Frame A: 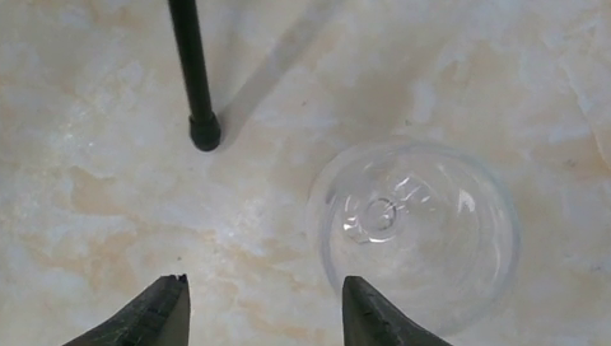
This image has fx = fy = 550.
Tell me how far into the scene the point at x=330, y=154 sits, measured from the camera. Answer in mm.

340

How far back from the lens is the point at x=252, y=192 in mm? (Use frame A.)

341

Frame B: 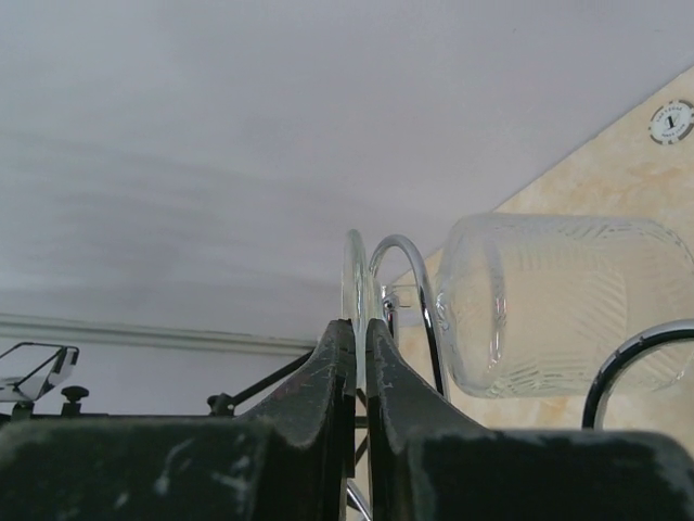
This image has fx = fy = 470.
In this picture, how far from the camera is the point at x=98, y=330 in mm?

860

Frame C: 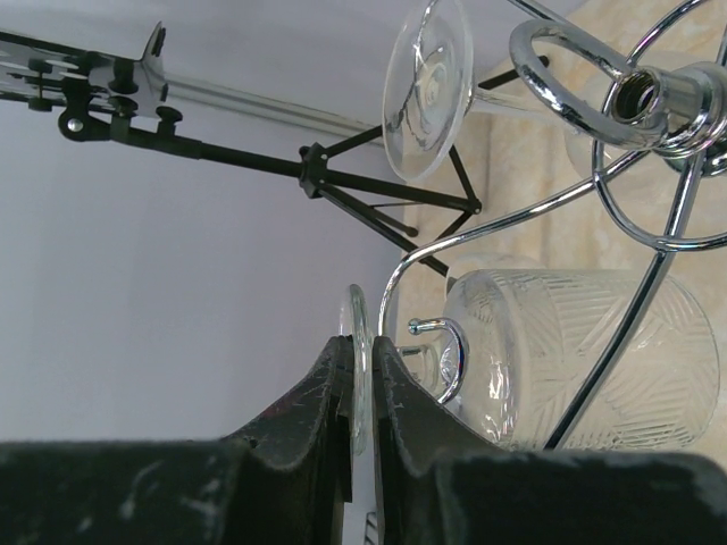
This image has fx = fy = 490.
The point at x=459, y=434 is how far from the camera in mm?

78

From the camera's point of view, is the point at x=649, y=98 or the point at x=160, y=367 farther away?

point at x=160, y=367

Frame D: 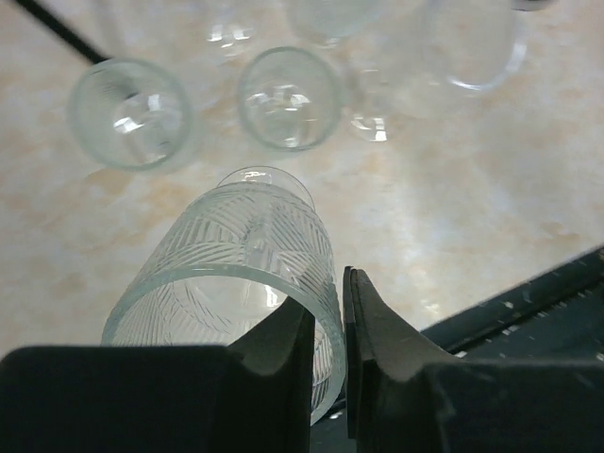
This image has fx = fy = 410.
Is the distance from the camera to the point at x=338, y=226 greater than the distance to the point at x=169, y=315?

Yes.

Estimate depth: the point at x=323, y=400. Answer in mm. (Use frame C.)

91

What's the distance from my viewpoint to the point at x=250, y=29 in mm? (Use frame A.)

340

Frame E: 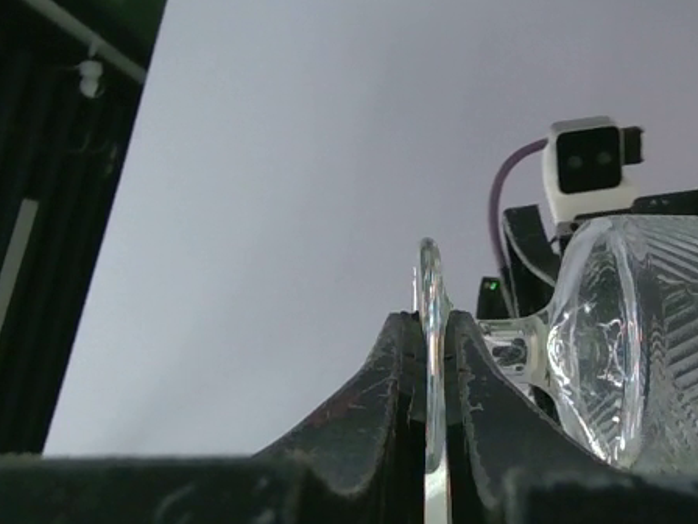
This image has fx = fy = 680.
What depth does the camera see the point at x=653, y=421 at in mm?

141

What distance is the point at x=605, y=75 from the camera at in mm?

900

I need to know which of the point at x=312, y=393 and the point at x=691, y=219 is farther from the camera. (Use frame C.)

point at x=691, y=219

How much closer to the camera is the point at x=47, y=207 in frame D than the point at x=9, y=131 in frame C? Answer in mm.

391

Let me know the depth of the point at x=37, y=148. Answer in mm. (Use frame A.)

342

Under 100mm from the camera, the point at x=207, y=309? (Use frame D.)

No.

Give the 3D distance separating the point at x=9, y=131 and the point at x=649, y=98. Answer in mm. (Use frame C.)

897

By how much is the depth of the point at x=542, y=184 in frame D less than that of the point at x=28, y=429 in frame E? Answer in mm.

2350

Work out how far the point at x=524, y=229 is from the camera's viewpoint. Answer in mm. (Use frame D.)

419

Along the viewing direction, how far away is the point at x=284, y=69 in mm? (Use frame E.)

993

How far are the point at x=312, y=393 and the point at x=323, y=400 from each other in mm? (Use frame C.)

5

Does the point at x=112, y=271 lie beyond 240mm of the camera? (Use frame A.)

Yes.

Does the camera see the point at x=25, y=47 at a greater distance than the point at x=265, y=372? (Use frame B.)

No.

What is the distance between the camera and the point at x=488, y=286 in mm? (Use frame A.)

341

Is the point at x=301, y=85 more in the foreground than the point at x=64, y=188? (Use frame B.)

Yes.

